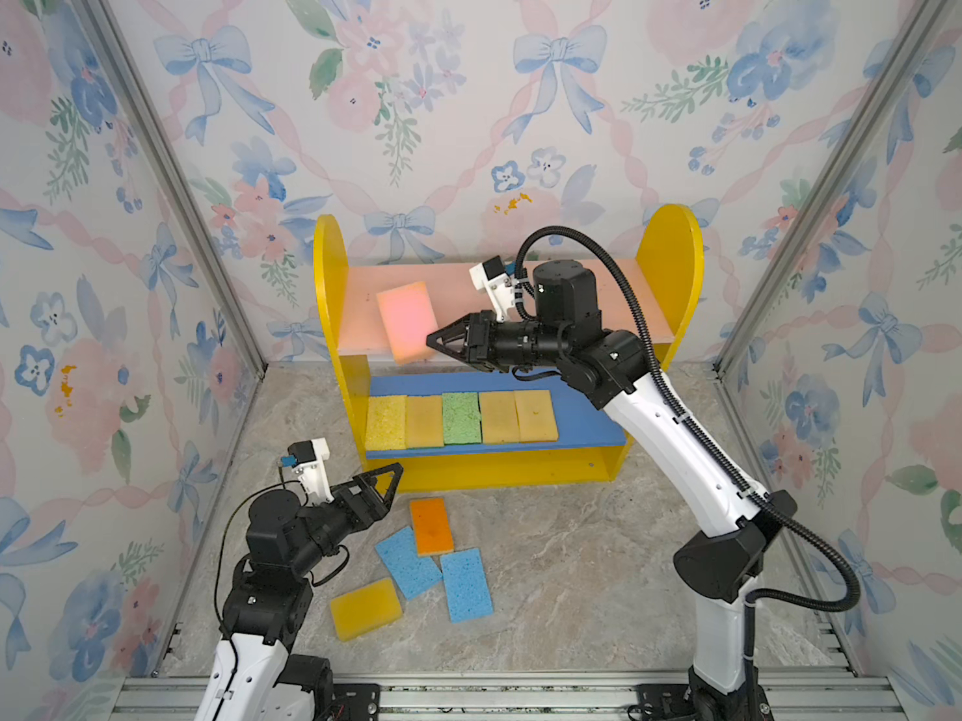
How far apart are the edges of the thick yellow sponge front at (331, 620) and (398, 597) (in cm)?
11.9
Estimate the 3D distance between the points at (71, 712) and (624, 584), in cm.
87.1
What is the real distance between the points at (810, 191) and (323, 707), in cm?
121.2
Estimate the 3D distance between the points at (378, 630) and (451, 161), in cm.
84.8
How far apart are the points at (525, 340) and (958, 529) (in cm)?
65.8
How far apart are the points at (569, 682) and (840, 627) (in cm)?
52.3
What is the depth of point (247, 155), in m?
0.87
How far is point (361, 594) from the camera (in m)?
0.86
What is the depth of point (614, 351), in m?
0.53
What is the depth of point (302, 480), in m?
0.65
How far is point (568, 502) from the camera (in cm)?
99.3
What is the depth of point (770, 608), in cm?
86.0
